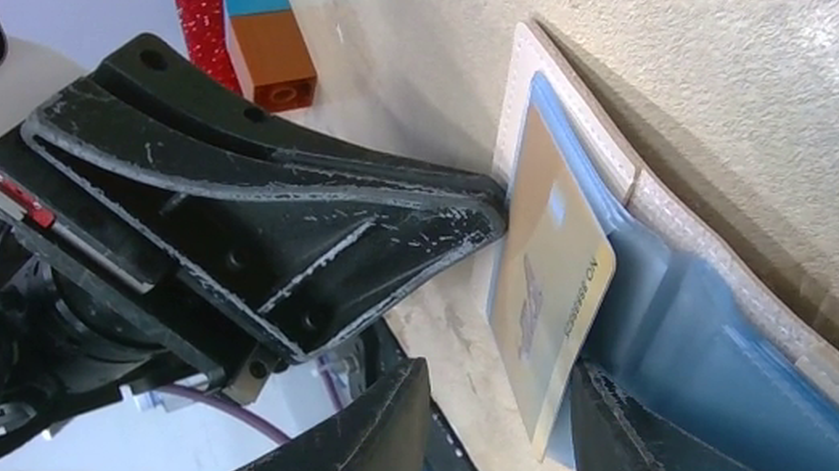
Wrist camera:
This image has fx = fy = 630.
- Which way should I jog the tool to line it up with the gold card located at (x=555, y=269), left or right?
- right
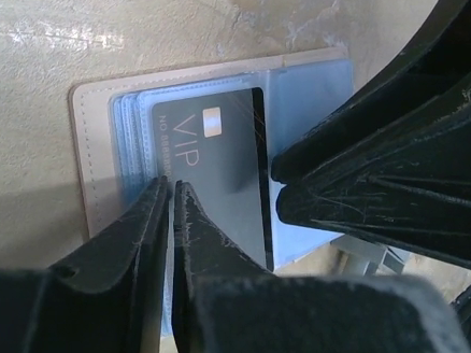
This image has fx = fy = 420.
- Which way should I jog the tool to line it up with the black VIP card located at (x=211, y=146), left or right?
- right
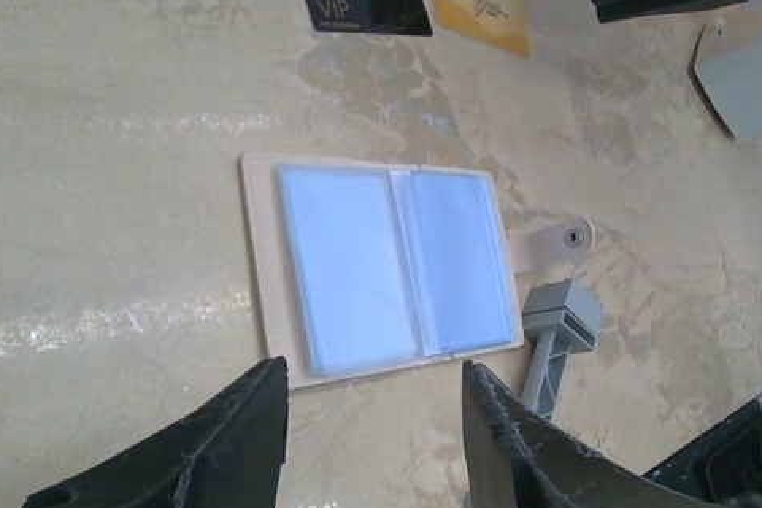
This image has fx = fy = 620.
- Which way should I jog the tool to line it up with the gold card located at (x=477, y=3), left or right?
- right
